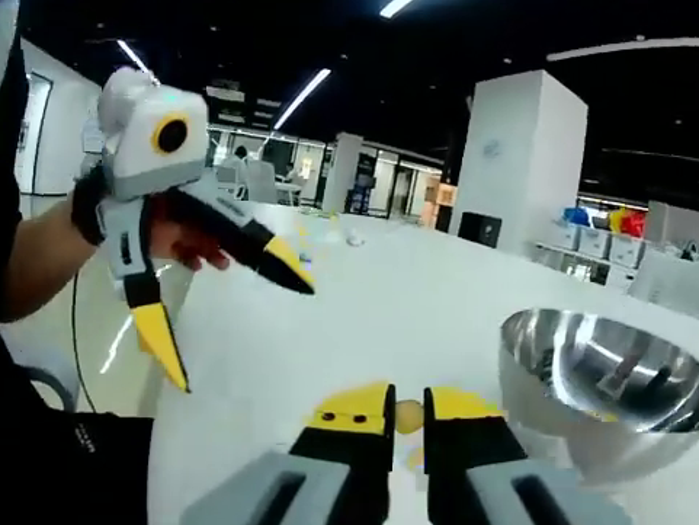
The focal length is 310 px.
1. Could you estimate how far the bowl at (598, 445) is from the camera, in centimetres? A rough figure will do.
9 centimetres from the camera.
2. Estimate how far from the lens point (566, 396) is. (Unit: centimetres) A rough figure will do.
It's about 19 centimetres away.
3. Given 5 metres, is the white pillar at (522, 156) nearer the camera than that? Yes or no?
yes
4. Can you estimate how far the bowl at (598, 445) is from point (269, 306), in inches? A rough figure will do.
About 15 inches, straight-line.
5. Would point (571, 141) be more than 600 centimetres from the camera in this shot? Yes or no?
no
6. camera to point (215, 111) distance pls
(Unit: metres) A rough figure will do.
Somewhere near 5.84 metres.
